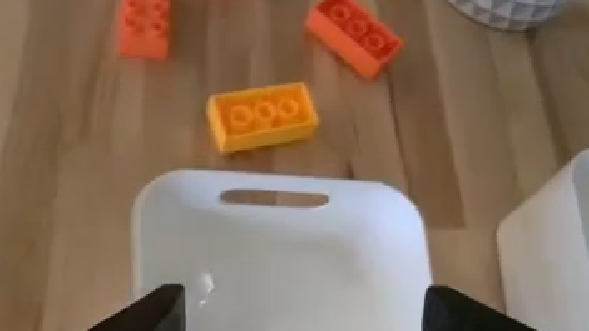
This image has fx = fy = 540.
Suppose someone rolled the yellow-orange block located at [263, 117] directly at the orange block located at [363, 40]. Would it head toward the right or left of the photo?
right
From the camera's spot, on which side of the yellow-orange block located at [263, 117] should I tell someone to look for the orange block located at [363, 40], left or right?
right
